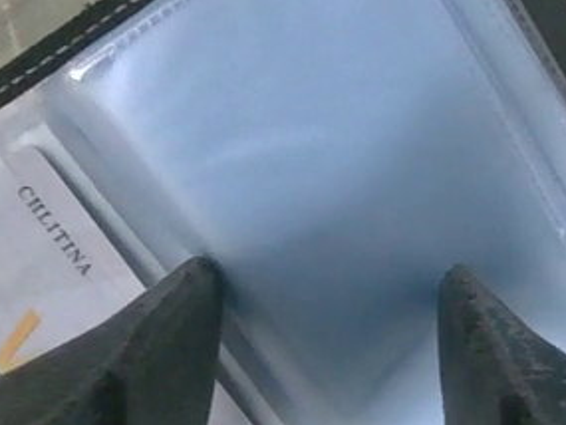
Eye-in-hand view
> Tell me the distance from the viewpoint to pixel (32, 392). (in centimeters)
9.1
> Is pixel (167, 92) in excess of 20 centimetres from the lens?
No.
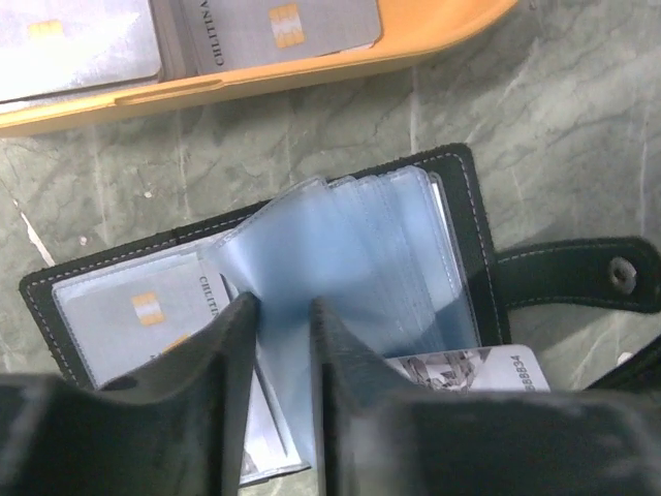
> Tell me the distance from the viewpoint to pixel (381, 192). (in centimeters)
13.6
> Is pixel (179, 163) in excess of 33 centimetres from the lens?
No.
